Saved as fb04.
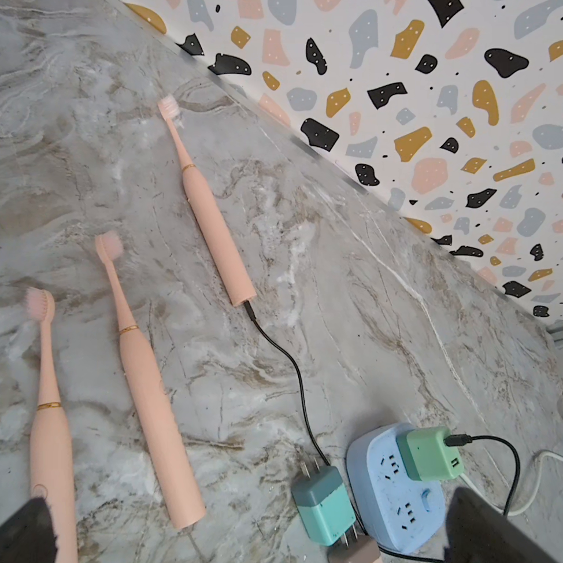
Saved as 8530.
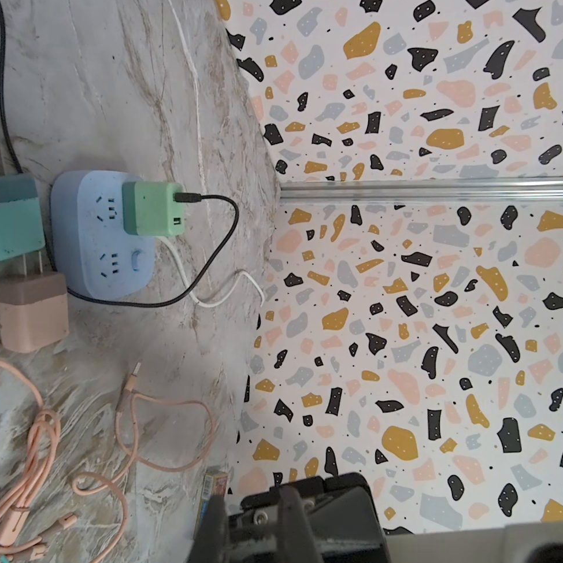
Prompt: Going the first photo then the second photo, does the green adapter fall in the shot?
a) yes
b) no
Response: b

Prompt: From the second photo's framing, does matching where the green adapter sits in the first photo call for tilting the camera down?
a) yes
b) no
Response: b

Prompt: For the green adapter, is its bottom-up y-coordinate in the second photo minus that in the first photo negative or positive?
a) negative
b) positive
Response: b

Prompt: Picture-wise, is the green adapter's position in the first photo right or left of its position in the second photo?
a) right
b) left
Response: a

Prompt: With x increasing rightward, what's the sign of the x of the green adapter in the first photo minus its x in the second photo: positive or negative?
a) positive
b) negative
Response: a

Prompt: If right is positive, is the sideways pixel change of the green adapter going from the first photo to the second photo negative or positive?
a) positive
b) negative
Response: b

